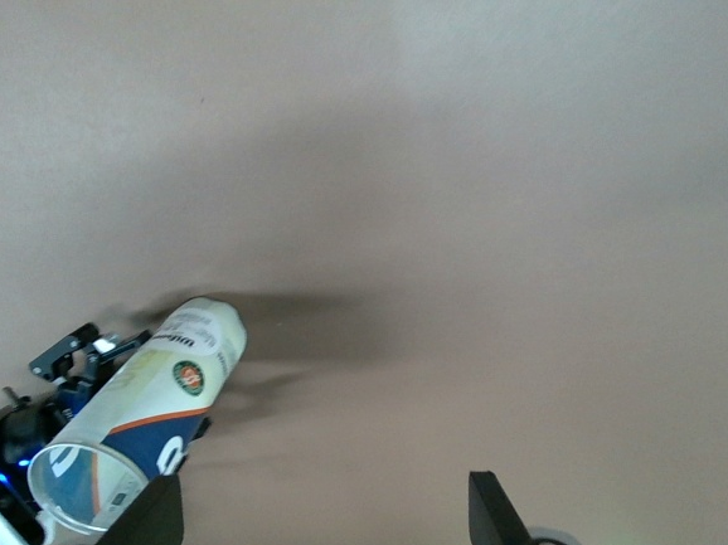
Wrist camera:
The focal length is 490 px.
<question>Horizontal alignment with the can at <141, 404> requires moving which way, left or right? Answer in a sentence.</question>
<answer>I'd say left.</answer>
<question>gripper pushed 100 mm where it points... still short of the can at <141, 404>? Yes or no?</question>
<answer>Yes.</answer>
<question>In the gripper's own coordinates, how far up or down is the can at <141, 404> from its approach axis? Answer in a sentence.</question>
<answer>Move 25 mm down.</answer>
